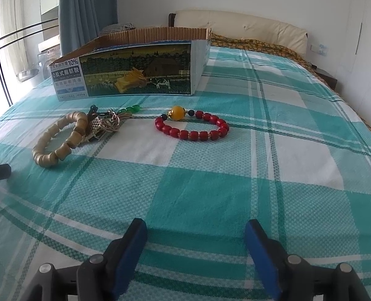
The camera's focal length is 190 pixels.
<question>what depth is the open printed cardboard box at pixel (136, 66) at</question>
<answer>I'd estimate 253 mm.</answer>
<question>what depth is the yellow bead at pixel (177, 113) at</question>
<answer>I'd estimate 215 mm.</answer>
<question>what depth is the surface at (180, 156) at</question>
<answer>I'd estimate 172 mm.</answer>
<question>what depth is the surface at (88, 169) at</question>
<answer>I'd estimate 162 mm.</answer>
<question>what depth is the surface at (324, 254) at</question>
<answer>I'd estimate 90 mm.</answer>
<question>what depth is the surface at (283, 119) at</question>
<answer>I'd estimate 225 mm.</answer>
